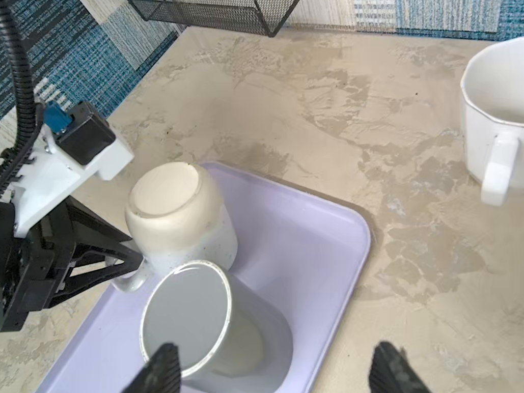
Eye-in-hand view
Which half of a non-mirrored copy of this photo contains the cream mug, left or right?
left
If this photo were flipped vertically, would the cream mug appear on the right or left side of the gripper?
left
